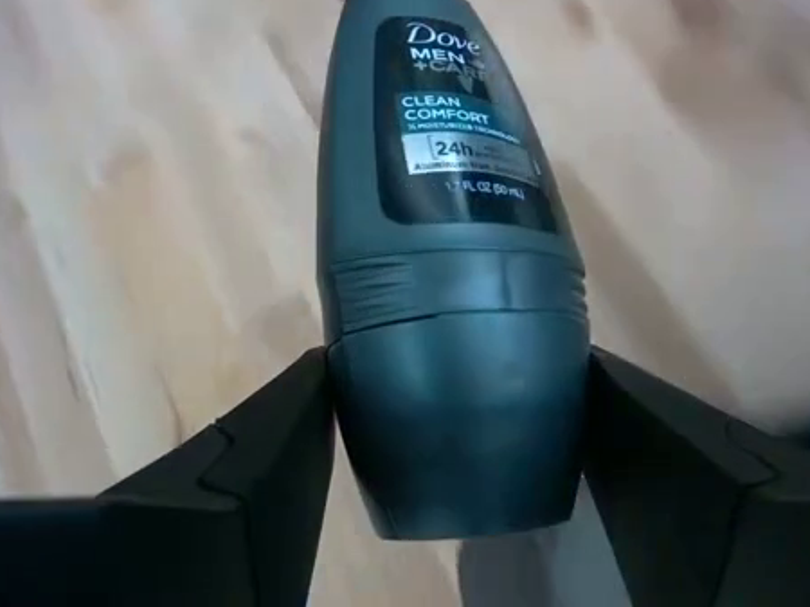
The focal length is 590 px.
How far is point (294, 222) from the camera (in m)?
0.280
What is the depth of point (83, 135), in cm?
33.6
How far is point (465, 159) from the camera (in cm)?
9.7
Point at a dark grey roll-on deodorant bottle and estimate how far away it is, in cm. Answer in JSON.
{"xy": [449, 229], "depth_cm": 9.1}
